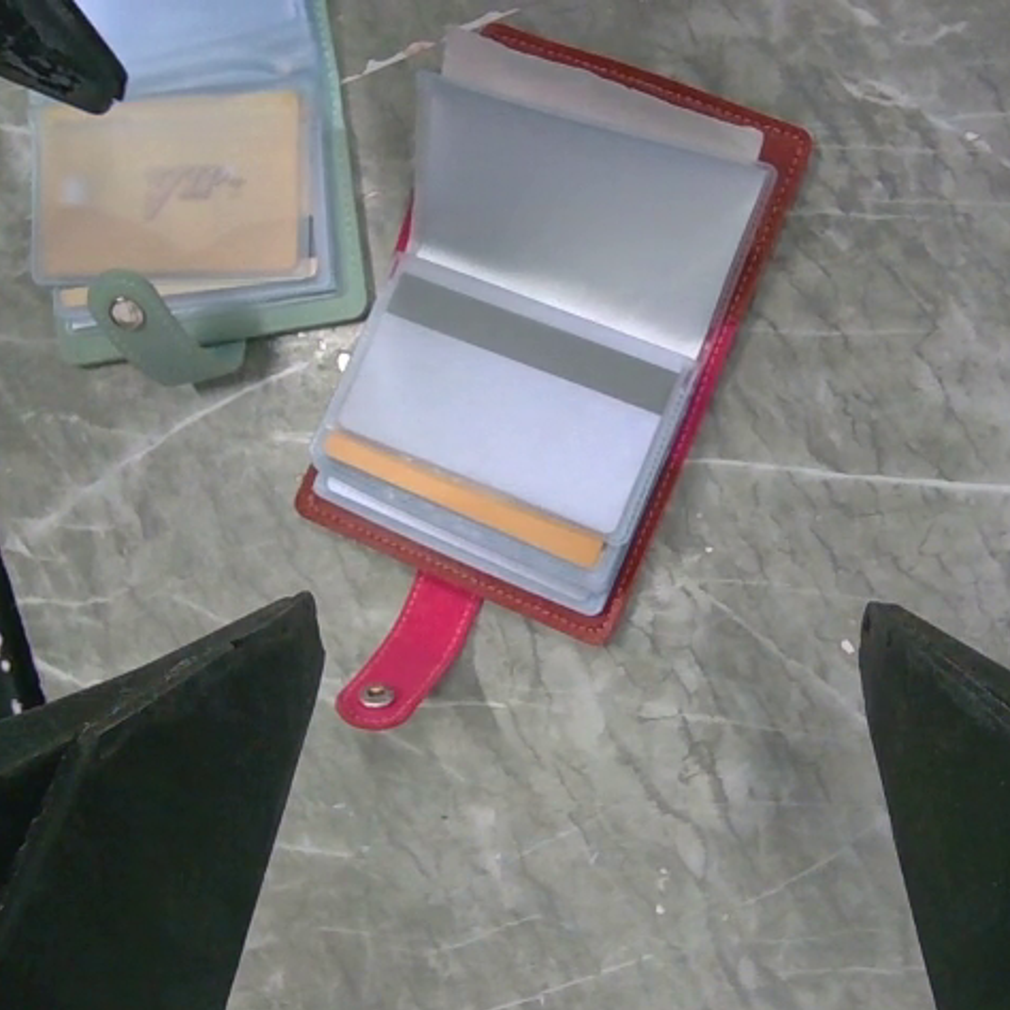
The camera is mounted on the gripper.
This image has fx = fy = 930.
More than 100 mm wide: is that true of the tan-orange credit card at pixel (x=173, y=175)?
no
